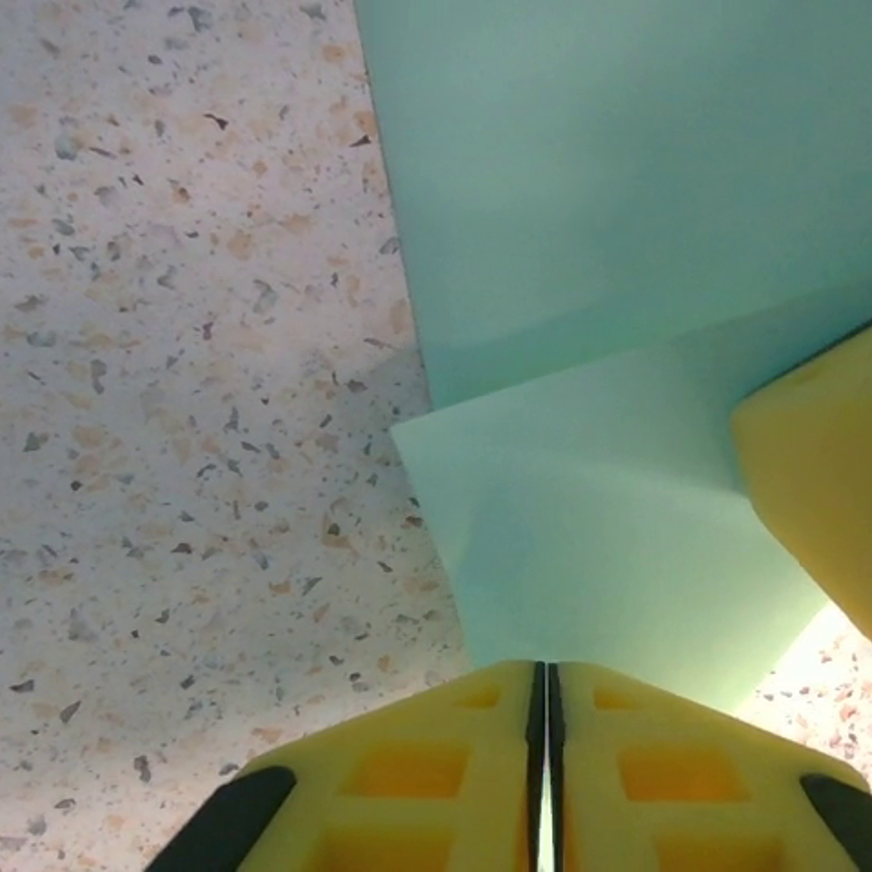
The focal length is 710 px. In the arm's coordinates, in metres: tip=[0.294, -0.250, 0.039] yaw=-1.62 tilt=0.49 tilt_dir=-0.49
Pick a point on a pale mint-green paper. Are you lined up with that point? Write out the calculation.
Pale mint-green paper: pixel (600, 536)
Going straight down, the gripper lands at: (511, 629)
Error right in the image ~ 0.015 m
Error up in the image ~ 0.016 m
Image right, in the arm's axes = (cos(yaw), sin(yaw)) = (cos(-1.62), sin(-1.62)) = (-0.049, -0.999)
Image up, in the arm's axes = (-sin(yaw), cos(yaw)) = (0.999, -0.049)
Move = error right * image right + error up * image up = 0.015 * (-0.049, -0.999) + 0.016 * (0.999, -0.049) = (0.015, -0.016) m
Goal = tip + move = (0.294, -0.250) + (0.015, -0.016) = (0.309, -0.266) m
Length of the move = sqrt(0.015**2 + (-0.016)**2) = 0.022 m
Lined up (within 0.02 m)? 0.022 >= 0.02, so no
